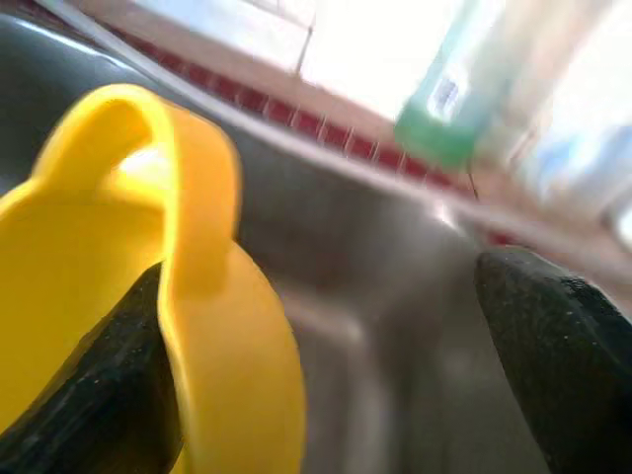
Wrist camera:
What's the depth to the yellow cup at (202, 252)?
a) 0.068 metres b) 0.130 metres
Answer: a
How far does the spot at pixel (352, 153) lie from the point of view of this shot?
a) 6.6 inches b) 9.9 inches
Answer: b
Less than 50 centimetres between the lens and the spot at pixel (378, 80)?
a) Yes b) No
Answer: a
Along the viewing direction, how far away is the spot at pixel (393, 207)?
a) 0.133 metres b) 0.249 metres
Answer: b
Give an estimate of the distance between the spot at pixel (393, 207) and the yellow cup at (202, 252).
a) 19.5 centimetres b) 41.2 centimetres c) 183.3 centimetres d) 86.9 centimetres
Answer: a
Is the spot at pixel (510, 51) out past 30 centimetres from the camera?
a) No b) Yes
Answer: a
